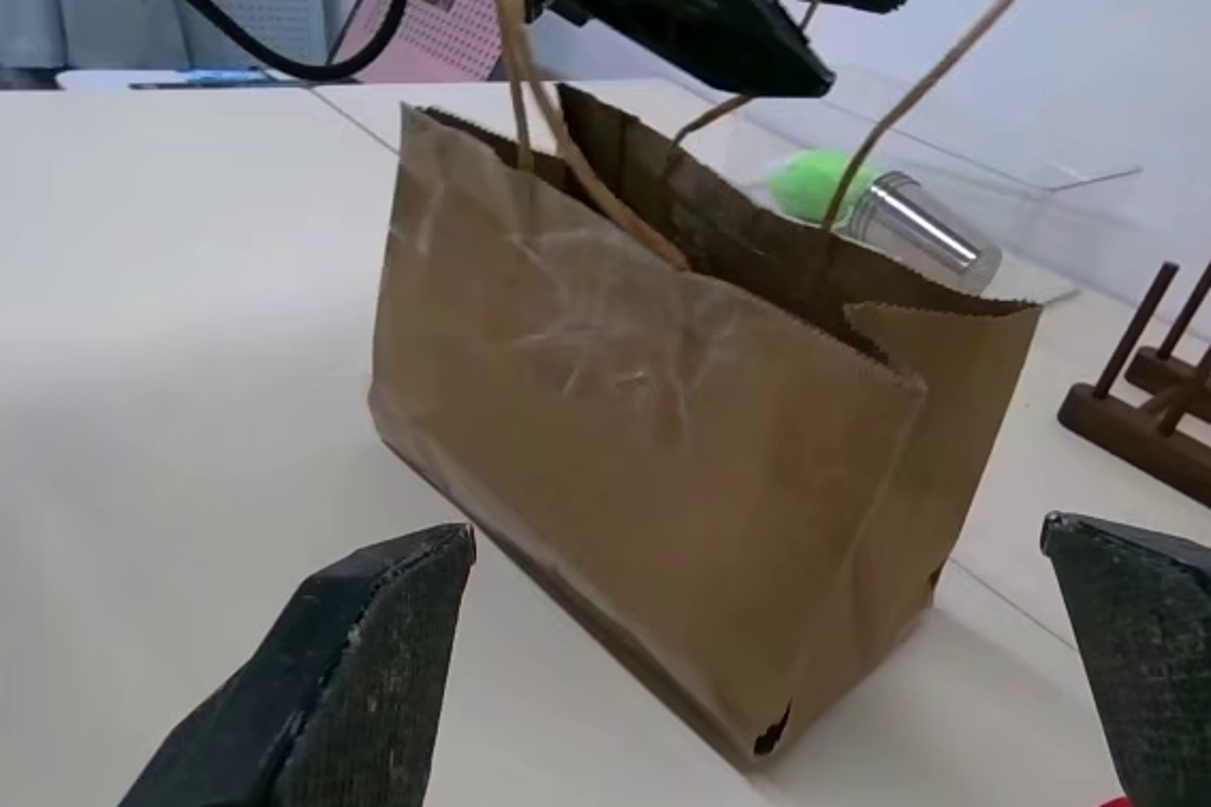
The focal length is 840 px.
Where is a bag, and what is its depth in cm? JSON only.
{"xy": [729, 455], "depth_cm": 21.7}
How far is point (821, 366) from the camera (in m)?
0.20
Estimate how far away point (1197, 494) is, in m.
0.42
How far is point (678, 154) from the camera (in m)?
0.27
